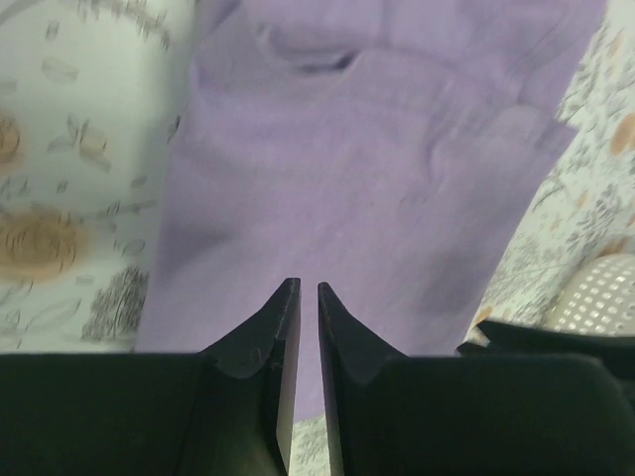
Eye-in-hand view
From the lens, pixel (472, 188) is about 24.7 cm away.
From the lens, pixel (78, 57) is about 12.1 cm away.
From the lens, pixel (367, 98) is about 17.1 cm away.
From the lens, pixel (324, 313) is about 11.0 cm away.
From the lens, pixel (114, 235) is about 15.1 cm away.
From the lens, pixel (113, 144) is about 13.7 cm away.
